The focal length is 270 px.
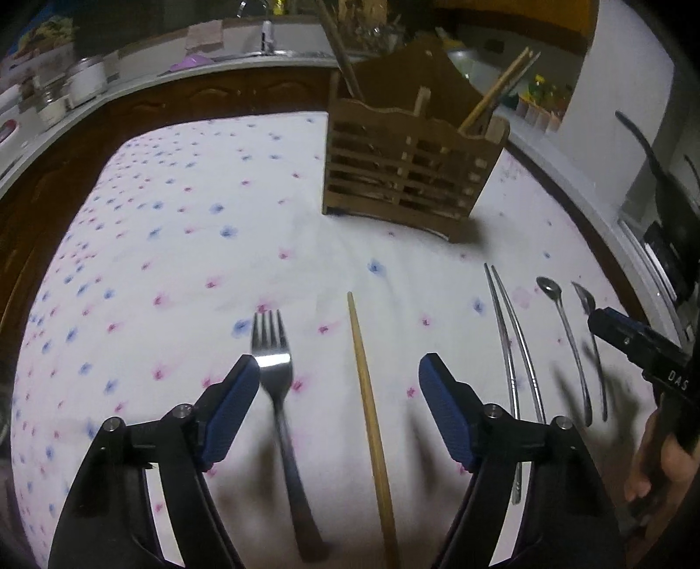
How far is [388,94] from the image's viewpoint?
0.204 meters

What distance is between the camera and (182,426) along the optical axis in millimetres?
65

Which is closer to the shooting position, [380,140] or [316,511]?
[316,511]

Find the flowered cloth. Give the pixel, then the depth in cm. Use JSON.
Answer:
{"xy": [174, 272], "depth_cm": 19.5}

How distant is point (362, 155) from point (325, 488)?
0.788 ft

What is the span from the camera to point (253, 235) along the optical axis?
0.749 ft

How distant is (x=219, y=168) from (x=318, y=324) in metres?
0.246

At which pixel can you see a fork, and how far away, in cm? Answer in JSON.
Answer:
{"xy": [274, 372], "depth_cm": 16.1}

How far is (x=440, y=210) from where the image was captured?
23.5cm

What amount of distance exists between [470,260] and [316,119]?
0.344m

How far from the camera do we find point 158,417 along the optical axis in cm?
13.0

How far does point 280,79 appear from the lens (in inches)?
33.69

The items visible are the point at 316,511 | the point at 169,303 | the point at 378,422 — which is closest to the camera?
the point at 316,511

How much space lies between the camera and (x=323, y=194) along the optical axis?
0.244 meters

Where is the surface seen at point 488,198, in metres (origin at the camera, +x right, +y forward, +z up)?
(0.216, 0.327, 0.128)

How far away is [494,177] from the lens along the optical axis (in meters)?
0.374

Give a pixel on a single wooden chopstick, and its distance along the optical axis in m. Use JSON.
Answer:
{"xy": [367, 394], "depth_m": 0.160}

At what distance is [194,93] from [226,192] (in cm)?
102.7

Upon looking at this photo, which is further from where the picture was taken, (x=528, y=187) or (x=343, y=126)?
(x=528, y=187)

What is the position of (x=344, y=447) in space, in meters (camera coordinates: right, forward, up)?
(0.004, 0.139, -0.094)
